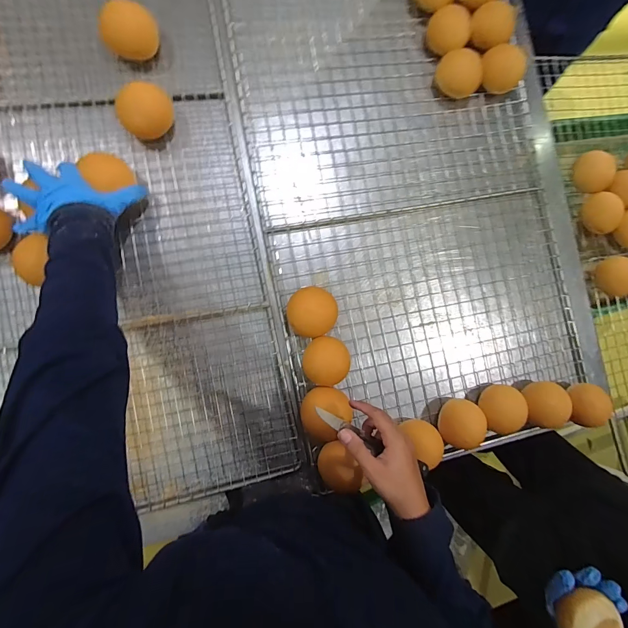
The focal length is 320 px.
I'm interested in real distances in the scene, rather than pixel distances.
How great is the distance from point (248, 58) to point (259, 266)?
35.7 centimetres

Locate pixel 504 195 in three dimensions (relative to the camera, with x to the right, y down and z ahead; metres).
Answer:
(0.359, -0.223, 0.609)

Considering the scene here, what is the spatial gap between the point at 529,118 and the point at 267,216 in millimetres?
547

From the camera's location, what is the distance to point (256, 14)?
0.56 m

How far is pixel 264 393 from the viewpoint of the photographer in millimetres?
515

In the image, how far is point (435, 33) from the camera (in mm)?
583

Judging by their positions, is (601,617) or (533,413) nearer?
(601,617)

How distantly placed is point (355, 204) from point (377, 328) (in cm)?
21.9

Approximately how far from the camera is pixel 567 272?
0.61 metres

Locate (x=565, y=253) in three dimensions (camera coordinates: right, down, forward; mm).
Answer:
(471, -114, 608)

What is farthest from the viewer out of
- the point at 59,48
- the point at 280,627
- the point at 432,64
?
the point at 432,64

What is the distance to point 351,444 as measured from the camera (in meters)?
0.36

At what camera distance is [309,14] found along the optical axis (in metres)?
0.58

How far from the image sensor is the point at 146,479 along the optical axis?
478 millimetres

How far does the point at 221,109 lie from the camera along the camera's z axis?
21.07 inches

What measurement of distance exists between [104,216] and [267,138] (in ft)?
0.94

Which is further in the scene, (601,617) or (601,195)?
(601,195)

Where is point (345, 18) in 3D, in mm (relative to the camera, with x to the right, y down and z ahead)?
(56, -535, 586)

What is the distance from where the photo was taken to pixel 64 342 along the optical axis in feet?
0.98

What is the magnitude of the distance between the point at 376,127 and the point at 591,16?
668 millimetres

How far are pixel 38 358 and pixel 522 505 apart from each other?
2.891 ft

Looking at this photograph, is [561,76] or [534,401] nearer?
[534,401]

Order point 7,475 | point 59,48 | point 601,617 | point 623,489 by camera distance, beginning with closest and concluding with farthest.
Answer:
point 7,475 < point 601,617 < point 59,48 < point 623,489
